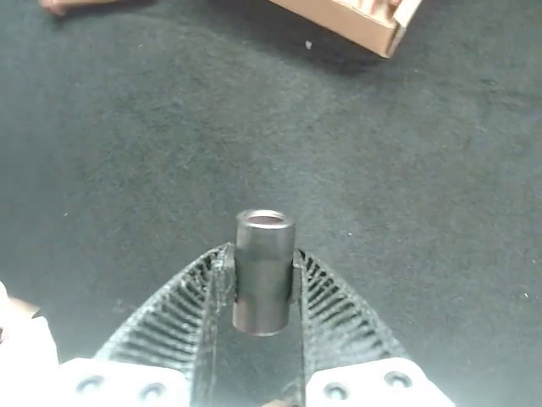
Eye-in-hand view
The surface at 329,49 vs the sleeve at 264,281: is the first one farther from the camera? Write 1 for yes and 0 for no.
1
The surface at 421,384 vs the surface at 474,141: is the first one farther from the camera? Write 1 for yes and 0 for no.
0
Work out how far the surface at 299,142 is from the camera's viewpoint.
~25.0 centimeters
Looking at this photo, what's the depth of the surface at 509,50?
~23.7 centimeters
